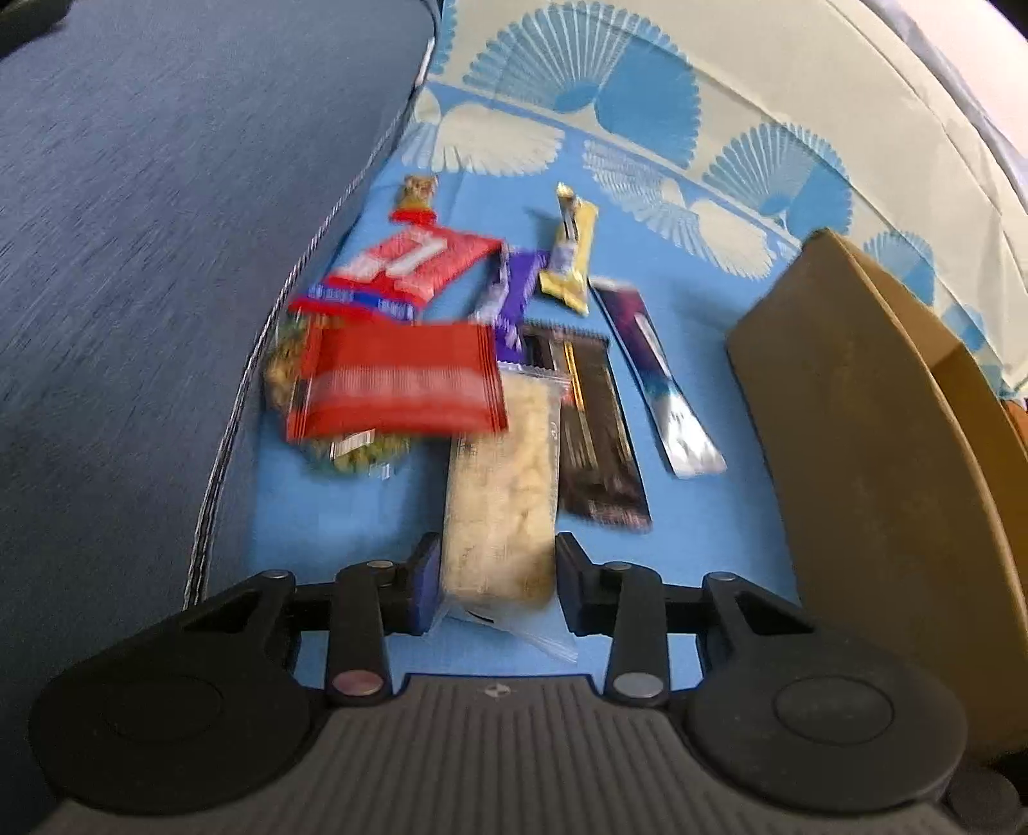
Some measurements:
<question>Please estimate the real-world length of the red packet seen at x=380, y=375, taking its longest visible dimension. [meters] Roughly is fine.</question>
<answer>0.08 meters</answer>
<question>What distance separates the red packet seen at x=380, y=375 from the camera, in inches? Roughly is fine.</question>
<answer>7 inches</answer>
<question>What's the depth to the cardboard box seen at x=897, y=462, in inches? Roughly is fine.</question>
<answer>7 inches</answer>
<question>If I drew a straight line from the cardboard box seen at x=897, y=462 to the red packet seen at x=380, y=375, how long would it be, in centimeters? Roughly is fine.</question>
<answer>25 centimeters</answer>
